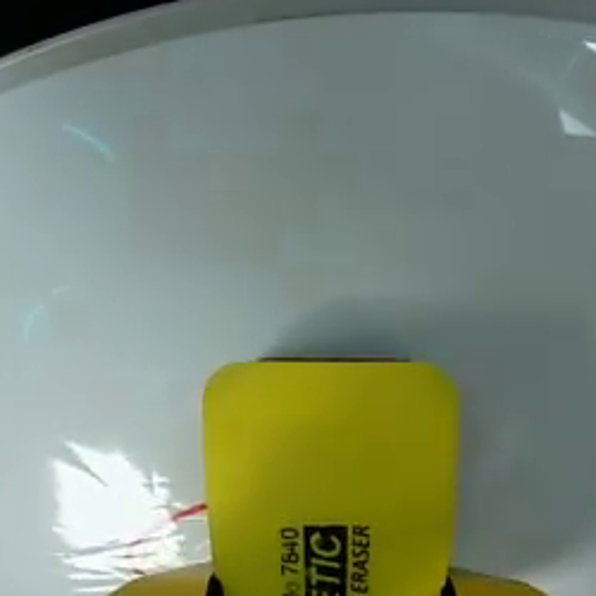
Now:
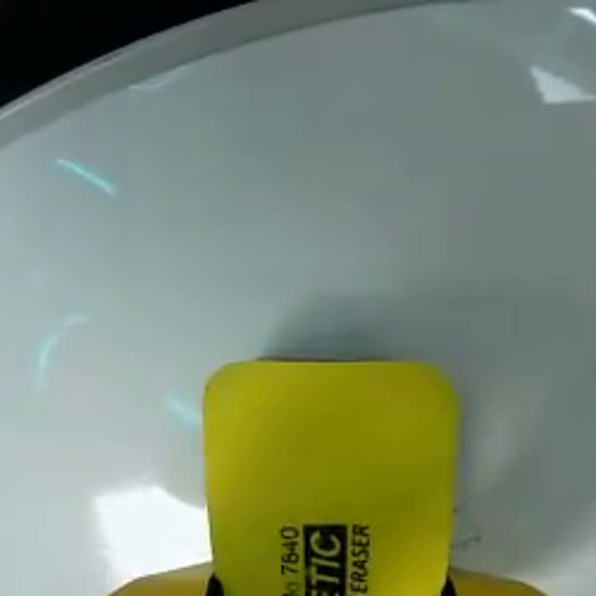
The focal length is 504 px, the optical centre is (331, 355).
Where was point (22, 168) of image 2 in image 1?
[15, 120]
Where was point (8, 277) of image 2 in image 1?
out of view
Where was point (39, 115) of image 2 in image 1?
[39, 72]
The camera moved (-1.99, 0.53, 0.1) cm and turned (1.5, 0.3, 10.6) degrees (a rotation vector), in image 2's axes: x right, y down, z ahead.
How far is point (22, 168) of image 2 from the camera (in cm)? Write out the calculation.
In image 1: (15, 120)
Lens distortion: too large to triangulate
Estimated depth ≈ 12.9 cm
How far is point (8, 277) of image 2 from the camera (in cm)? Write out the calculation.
In image 1: out of view, so can't triangulate
Estimated depth ≈ 12.8 cm
